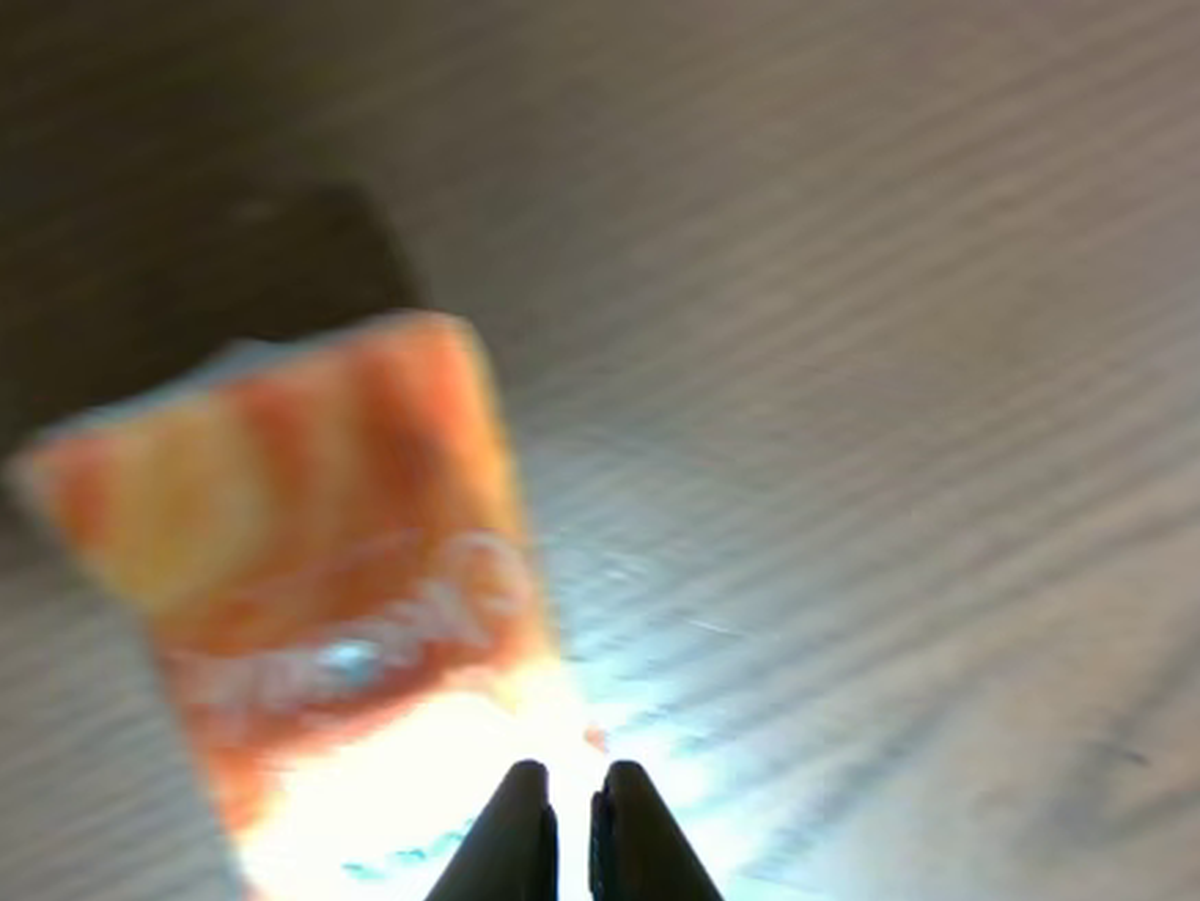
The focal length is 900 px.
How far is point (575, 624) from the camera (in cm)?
14.5
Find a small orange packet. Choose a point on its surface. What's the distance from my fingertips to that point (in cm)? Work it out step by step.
Where the fingertips would meet: pixel (557, 811), depth ≈ 9.5 cm
Small orange packet: pixel (281, 504), depth ≈ 9.8 cm
Forward = object depth - fingertip depth = 9.8 - 9.5 = 0.3 cm
Right of the fingertips ≈ -3.0 cm
Down from the fingertips ≈ -3.3 cm
Distance = √(forward² + right² + down²) = √(0.3² + (-3.0)² + (-3.3)²) = 4.5 cm
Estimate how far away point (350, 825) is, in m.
0.108
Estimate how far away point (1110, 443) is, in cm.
16.4
